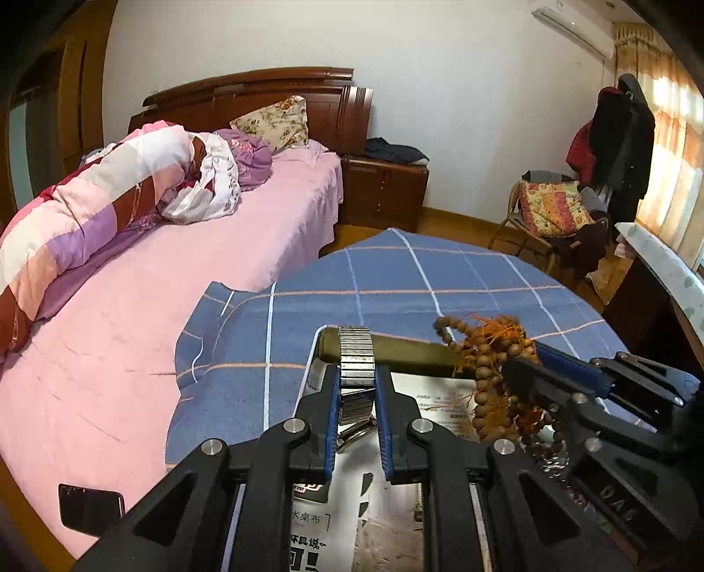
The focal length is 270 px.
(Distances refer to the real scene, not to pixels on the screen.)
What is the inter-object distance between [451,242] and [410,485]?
367 mm

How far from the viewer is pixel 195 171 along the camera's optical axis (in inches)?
29.09

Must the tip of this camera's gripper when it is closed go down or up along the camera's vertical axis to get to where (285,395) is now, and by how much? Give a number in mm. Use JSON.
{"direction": "down", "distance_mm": 35}

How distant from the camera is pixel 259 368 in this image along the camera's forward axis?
0.683ft

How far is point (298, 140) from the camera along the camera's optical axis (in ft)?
4.285

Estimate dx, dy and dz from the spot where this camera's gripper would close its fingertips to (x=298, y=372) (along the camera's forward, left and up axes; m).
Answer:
(0.079, 0.045, -0.020)

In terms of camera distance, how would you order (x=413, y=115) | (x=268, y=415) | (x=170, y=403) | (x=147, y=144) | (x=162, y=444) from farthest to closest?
(x=413, y=115) → (x=147, y=144) → (x=170, y=403) → (x=162, y=444) → (x=268, y=415)

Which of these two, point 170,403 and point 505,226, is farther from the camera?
point 505,226

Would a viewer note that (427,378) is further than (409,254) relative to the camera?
No

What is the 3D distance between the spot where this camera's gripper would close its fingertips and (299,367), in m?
0.096

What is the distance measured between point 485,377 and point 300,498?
0.134 metres

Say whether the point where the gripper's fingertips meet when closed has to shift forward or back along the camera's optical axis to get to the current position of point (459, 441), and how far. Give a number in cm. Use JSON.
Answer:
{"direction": "back", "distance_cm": 6.1}

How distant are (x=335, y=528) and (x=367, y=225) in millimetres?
1700

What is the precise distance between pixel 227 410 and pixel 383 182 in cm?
158.4

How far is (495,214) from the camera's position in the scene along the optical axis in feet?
6.421

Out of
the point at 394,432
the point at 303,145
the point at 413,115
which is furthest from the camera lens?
the point at 413,115

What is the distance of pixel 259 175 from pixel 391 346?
40.27 inches

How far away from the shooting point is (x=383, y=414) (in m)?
0.085

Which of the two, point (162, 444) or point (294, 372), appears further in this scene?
point (162, 444)

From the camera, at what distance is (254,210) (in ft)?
2.600

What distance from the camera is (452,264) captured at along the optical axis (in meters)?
0.365

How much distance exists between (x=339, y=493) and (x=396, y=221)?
1.681m

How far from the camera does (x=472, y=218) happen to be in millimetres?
2005

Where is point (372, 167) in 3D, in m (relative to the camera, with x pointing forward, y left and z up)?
(1.457, -0.107, 0.807)

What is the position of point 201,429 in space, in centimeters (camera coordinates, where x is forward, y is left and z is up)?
(16.2, 11.3, -9.3)

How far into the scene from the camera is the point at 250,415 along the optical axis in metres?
0.176

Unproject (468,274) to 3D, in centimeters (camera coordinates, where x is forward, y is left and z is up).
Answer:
(35.3, -15.9, 4.1)
